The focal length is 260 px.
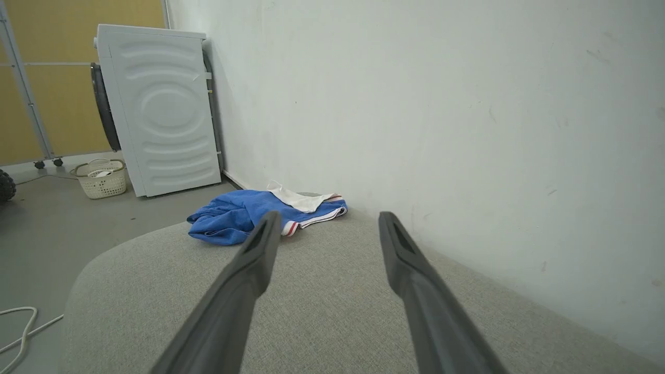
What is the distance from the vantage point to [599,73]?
0.318 m

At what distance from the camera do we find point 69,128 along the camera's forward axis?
74.44 inches

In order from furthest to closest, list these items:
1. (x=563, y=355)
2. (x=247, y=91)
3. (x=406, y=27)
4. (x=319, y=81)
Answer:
(x=247, y=91), (x=319, y=81), (x=406, y=27), (x=563, y=355)

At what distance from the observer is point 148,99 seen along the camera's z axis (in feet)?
4.430

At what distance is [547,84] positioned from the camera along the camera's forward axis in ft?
1.197

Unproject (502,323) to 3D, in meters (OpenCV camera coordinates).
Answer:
(0.203, 0.162, 0.296)

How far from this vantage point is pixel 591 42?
1.041ft

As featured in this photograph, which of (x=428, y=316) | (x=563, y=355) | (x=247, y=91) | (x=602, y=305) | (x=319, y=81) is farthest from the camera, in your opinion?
(x=247, y=91)

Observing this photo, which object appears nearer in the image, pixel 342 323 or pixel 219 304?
pixel 219 304

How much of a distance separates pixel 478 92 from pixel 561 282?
1.121 feet

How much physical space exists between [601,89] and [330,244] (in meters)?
0.437

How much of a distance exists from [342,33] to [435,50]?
28.2 cm

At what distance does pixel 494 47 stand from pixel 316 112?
20.72 inches

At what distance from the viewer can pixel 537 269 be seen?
427 mm

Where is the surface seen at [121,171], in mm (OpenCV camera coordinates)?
(-1234, -88, 1518)

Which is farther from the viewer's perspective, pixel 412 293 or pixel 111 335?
pixel 111 335

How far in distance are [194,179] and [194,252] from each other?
137.3cm

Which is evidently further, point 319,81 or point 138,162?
point 138,162

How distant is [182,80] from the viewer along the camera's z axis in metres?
1.429

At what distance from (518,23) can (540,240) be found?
1.133ft

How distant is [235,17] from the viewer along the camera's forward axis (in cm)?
116.3

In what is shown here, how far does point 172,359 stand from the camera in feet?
0.181

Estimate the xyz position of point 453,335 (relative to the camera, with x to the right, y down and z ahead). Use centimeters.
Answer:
(3.0, 3.6, 6.1)
